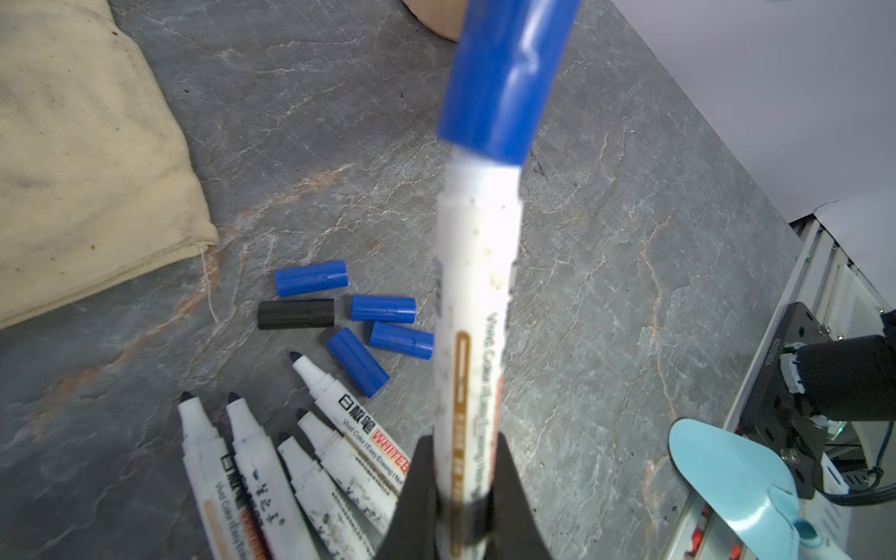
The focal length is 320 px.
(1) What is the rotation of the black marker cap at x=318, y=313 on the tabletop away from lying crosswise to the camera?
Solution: 5 degrees
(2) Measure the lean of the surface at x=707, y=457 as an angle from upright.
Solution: 72 degrees
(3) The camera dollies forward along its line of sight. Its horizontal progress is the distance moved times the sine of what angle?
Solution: 30 degrees
